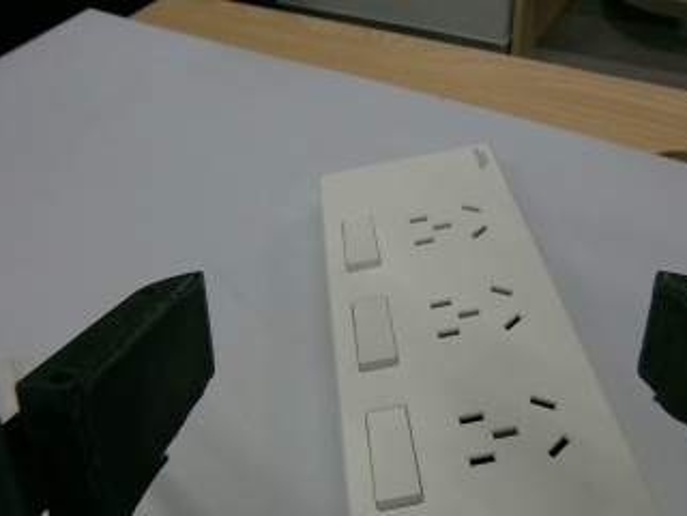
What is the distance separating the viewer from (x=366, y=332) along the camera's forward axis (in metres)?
0.171

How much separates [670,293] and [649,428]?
0.102 m

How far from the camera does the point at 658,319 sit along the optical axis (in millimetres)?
83

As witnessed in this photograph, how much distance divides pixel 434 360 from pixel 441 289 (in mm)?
29

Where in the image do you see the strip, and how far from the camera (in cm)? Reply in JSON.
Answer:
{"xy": [460, 345], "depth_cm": 16.0}

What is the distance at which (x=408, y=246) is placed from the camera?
19.2 centimetres

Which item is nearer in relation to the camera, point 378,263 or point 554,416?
point 554,416

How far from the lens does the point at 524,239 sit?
18.2cm

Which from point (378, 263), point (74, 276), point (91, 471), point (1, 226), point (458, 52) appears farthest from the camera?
point (458, 52)

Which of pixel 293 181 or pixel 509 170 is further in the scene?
pixel 293 181

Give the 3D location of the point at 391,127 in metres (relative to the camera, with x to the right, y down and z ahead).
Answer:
(0.030, -0.079, 0.282)

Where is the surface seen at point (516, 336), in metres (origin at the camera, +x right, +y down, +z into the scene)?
(0.060, 0.027, 0.158)

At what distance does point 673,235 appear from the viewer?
197 mm

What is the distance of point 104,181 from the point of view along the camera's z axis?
302 mm

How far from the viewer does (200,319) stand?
9.1 centimetres

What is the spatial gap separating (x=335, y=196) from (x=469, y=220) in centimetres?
6.3

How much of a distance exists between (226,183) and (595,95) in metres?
0.246

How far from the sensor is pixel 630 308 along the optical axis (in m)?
0.181
